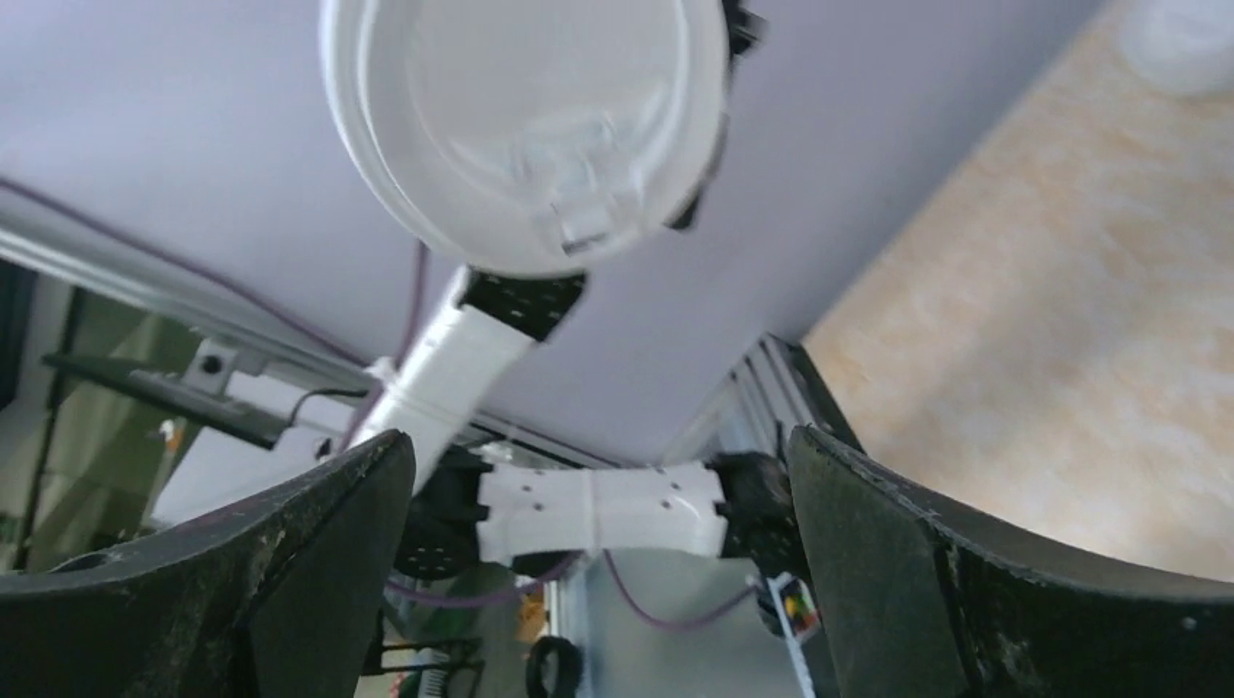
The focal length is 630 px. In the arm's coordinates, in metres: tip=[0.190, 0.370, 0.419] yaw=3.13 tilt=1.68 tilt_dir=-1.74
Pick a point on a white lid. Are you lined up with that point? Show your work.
White lid: at (528, 109)
Going straight down, the gripper lands: below the image
Error right in the image ≈ 0.047 m
Error up in the image ≈ 0.030 m
Image right, in the arm's axes = (cos(yaw), sin(yaw)) = (cos(3.13), sin(3.13)) = (-1.000, 0.012)
Image up, in the arm's axes = (-sin(yaw), cos(yaw)) = (-0.012, -1.000)
Move = error right * image right + error up * image up = 0.047 * (-1.000, 0.012) + 0.030 * (-0.012, -1.000) = (-0.047, -0.029) m
Goal = tip + move = (0.190, 0.370) + (-0.047, -0.029) = (0.143, 0.341) m
Length of the move = sqrt((-0.047)^2 + (-0.029)^2) = 0.055 m
Lined up (within 0.02 m)? 0.055 >= 0.02, so no
